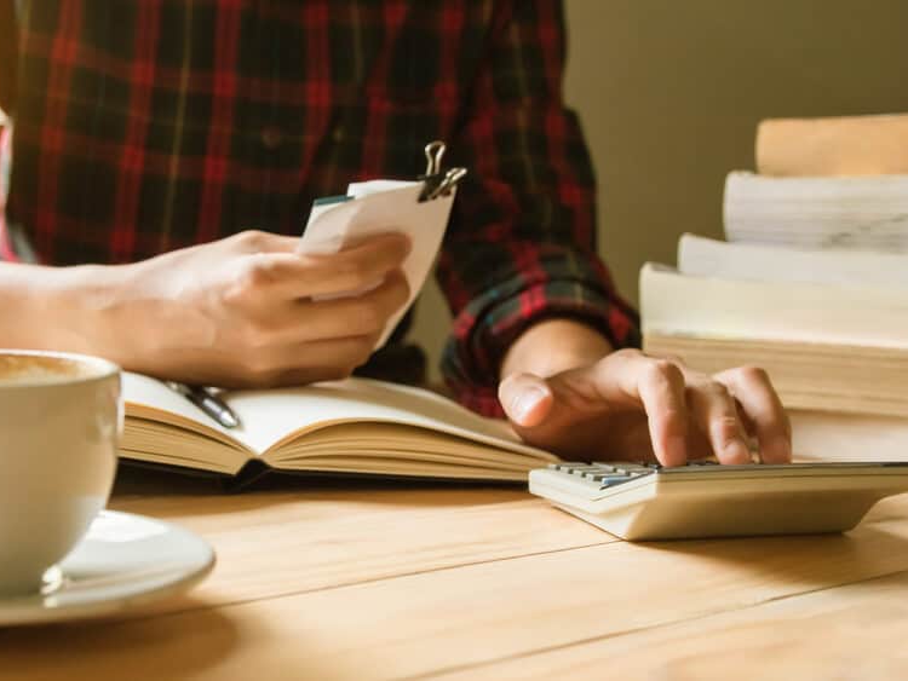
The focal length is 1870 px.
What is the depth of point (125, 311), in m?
1.118
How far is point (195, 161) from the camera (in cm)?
148.0
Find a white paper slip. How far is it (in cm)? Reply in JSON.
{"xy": [380, 220], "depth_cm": 104.6}
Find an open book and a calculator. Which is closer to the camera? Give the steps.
Open book: pixel (323, 432), depth ≈ 94.3 cm
Calculator: pixel (720, 497), depth ≈ 83.3 cm
Comparison: 83.3 < 94.3
Answer: calculator
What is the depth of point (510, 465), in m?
0.971
